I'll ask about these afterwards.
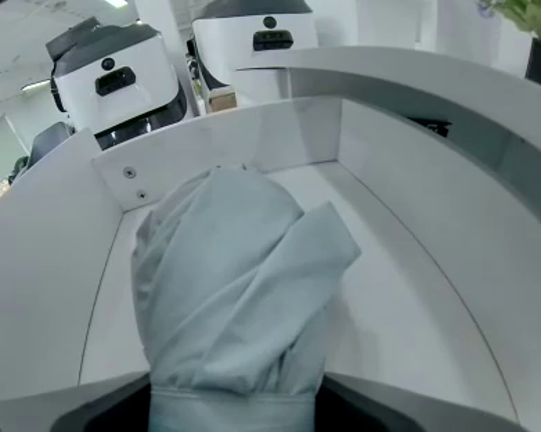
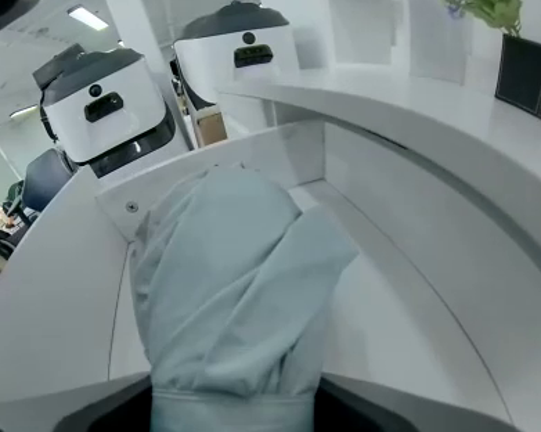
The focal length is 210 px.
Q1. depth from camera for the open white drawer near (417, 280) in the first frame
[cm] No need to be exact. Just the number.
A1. 14

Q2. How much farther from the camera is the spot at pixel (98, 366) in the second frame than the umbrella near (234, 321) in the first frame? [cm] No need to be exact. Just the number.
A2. 4

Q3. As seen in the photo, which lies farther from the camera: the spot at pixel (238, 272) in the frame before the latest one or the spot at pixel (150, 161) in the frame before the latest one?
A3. spot at pixel (150, 161) in the frame before the latest one

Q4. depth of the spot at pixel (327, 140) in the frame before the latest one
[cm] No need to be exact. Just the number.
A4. 26

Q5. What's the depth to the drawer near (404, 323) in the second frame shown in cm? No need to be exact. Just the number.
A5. 13

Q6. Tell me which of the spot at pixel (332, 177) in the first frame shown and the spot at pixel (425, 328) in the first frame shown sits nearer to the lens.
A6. spot at pixel (425, 328) in the first frame shown

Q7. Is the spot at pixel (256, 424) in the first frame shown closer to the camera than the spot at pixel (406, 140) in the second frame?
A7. Yep.

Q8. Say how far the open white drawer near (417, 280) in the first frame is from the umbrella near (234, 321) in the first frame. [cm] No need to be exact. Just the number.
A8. 14

